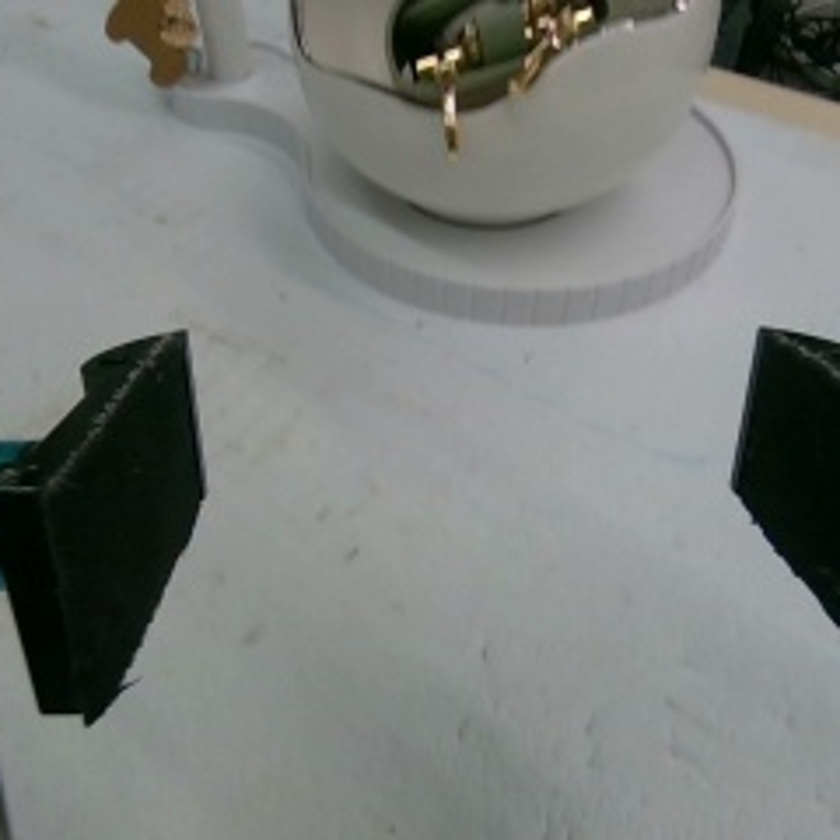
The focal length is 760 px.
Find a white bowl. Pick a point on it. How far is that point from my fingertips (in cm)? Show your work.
Where the fingertips would meet: pixel (468, 463), depth ≈ 11.2 cm
White bowl: pixel (561, 141), depth ≈ 21.5 cm
Forward = object depth - fingertip depth = 21.5 - 11.2 = 10.3 cm
Right of the fingertips ≈ 3.5 cm
Down from the fingertips ≈ -8.5 cm
Distance = √(forward² + right² + down²) = √(10.3² + 3.5² + (-8.5)²) = 13.8 cm
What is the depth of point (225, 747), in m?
0.167
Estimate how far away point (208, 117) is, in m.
0.335
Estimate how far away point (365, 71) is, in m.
0.214
